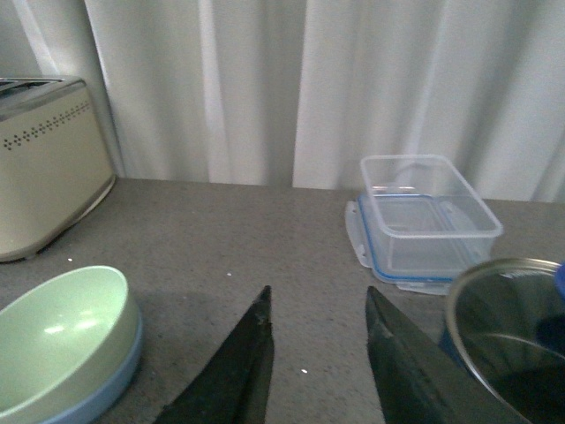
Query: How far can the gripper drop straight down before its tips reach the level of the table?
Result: about 21.4 cm
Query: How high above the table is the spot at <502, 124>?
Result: about 12.3 cm
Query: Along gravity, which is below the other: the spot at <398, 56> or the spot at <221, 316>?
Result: the spot at <221, 316>
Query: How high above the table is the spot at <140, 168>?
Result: about 2.4 cm
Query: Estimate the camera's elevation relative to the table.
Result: about 28.6 cm
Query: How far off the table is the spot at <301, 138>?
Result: about 9.3 cm
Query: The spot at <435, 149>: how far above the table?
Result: about 8.4 cm
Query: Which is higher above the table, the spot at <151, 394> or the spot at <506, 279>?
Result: the spot at <506, 279>
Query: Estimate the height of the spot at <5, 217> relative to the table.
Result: about 7.0 cm
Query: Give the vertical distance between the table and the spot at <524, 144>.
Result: about 9.9 cm
